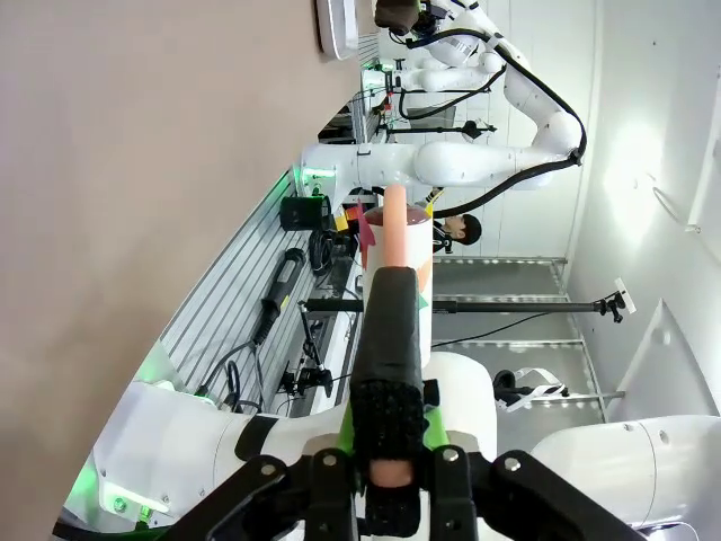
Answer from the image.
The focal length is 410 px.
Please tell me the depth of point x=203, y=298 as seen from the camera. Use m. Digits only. 0.574
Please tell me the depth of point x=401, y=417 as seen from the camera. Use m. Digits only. 0.102
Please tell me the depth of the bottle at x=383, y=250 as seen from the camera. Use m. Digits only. 0.197
